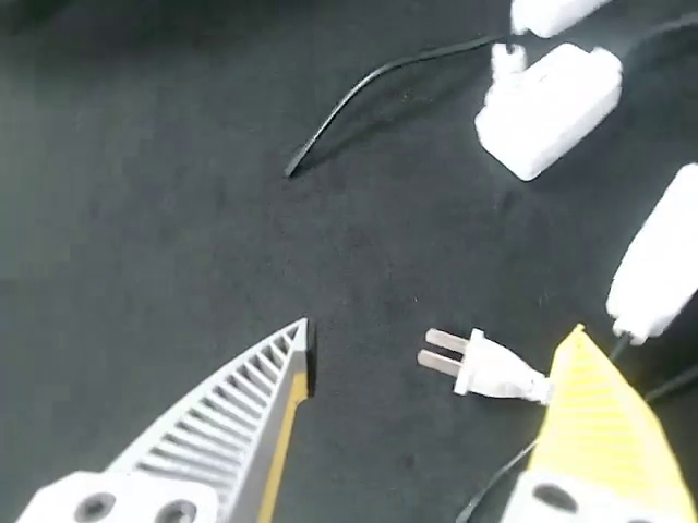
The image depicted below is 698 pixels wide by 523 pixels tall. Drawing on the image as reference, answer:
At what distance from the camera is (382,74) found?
9.40 inches

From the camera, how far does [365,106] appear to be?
24.4 centimetres

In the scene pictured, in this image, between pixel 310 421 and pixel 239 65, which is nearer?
pixel 310 421

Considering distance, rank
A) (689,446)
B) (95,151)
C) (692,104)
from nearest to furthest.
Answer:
(689,446), (692,104), (95,151)

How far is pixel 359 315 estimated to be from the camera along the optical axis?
208 mm

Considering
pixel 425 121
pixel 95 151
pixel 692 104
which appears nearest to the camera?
pixel 692 104

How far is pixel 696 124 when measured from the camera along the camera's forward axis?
0.611ft

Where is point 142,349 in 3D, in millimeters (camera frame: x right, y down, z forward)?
(-95, 46, 243)

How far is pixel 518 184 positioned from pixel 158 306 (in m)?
0.178

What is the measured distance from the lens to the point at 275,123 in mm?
261

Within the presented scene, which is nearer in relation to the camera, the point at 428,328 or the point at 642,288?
the point at 642,288

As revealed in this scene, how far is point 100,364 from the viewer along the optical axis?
24.9 cm

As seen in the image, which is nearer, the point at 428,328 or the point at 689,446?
the point at 689,446

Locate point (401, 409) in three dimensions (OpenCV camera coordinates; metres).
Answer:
(0.025, 0.059, 0.189)

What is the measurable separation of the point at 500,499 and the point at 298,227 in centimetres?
13.7

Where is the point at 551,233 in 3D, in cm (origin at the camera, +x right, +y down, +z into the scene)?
(8.2, -0.8, 19.2)

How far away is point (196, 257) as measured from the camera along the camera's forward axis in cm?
25.0

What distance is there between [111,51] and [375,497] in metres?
0.321

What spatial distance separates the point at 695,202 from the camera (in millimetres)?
155

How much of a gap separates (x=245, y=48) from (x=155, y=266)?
0.447 ft

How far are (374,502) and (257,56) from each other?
23.5cm

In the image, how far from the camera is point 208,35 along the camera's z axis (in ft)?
1.002

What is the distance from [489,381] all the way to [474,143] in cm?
10.3
